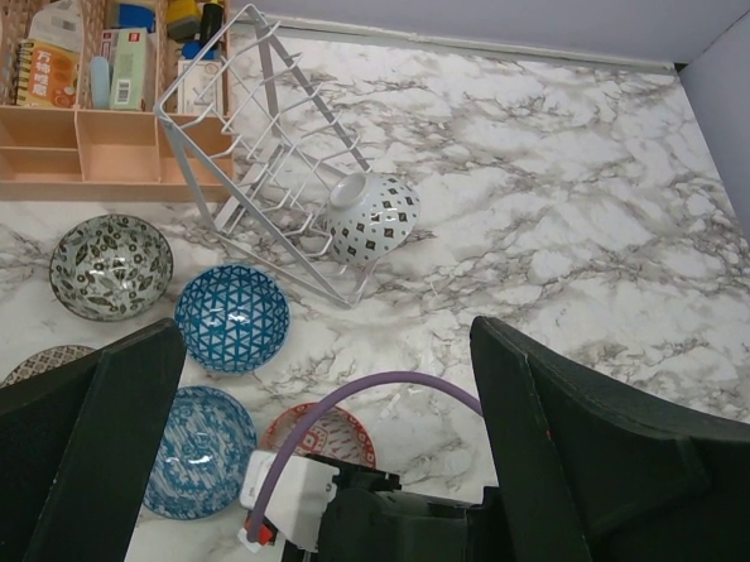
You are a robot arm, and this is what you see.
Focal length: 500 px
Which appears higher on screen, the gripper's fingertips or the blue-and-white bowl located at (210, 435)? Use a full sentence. In the image, the gripper's fingertips appear higher than the blue-and-white bowl located at (210, 435).
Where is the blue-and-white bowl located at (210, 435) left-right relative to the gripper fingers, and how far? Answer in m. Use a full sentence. I need to move sideways to line up with the blue-and-white bowl located at (210, 435), and the move is 0.137 metres left.
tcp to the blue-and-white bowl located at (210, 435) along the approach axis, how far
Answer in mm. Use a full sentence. Along where the gripper points, the separation between its tips and the blue-and-white bowl located at (210, 435) is 112 millimetres.
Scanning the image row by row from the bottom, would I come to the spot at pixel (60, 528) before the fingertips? Yes.
